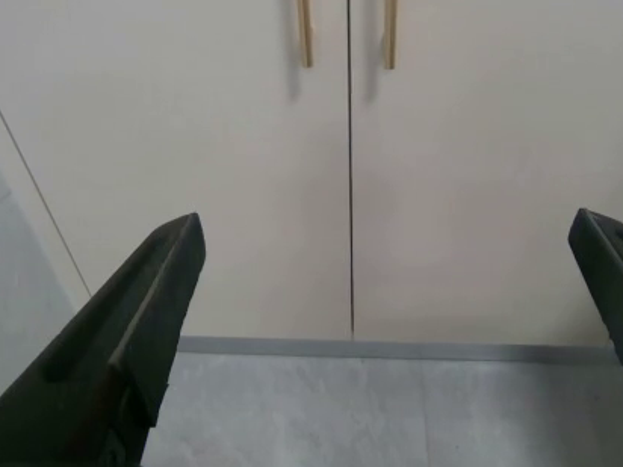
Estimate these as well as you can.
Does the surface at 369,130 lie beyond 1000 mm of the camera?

No.

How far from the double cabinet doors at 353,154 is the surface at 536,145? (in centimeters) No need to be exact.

About 22 cm.

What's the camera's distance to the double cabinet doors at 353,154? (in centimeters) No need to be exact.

About 60 cm.

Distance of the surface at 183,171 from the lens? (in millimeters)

About 639 mm.

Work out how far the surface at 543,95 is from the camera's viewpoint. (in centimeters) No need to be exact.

About 53 cm.

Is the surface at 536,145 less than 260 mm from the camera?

No.

